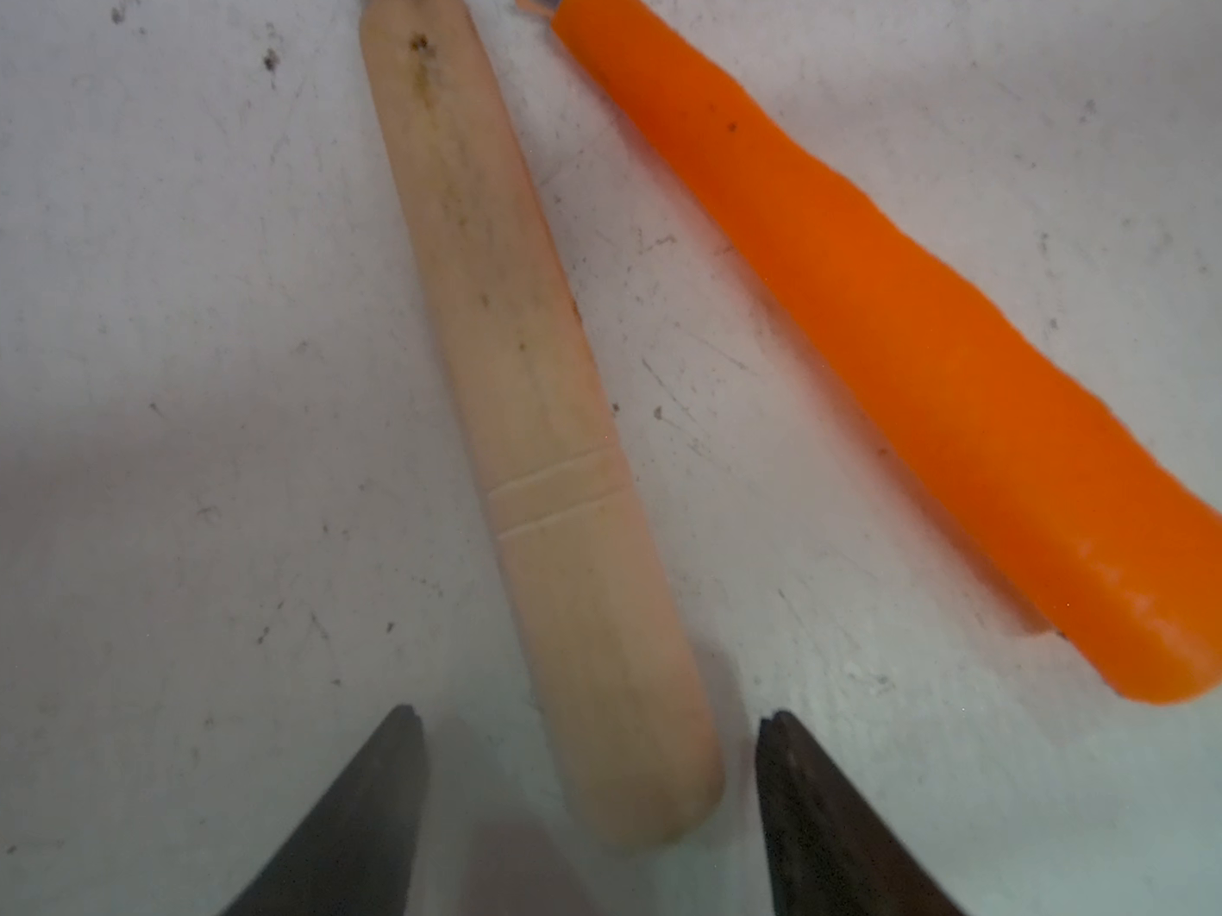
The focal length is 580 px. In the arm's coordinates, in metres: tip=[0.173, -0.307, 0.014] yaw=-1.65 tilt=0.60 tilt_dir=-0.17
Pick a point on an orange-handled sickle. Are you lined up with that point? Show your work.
Orange-handled sickle: pixel (1146, 575)
Going straight down, the gripper lands at: (582, 727)
Error right in the picture ≈ 0.080 m
Error up in the picture ≈ 0.026 m
Picture right, in the arm's axes = (cos(yaw), sin(yaw)) = (cos(-1.65), sin(-1.65)) = (-0.079, -0.997)
Picture up, in the arm's axes = (-sin(yaw), cos(yaw)) = (0.997, -0.079)
Move = error right × picture right + error up × picture up = 0.080 × (-0.079, -0.997) + 0.026 × (0.997, -0.079) = (0.020, -0.082) m
Target = tip + move = (0.173, -0.307) + (0.020, -0.082) = (0.193, -0.389) m
Distance to move = √(0.020² + (-0.082)²) = 0.084 m
Lined up (within 0.02 m)? 0.084 ≥ 0.02, so no
